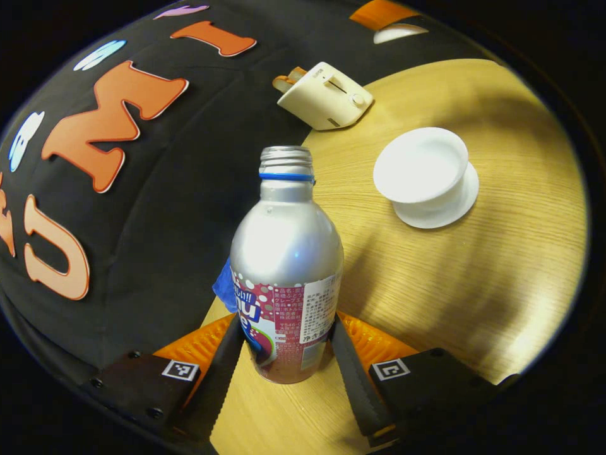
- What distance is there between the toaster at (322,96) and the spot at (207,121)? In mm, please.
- Approximately 281 millimeters
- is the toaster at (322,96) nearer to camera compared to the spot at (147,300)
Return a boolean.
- True
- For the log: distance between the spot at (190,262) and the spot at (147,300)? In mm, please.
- Approximately 183 millimeters
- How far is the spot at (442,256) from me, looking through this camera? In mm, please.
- Approximately 129 millimeters
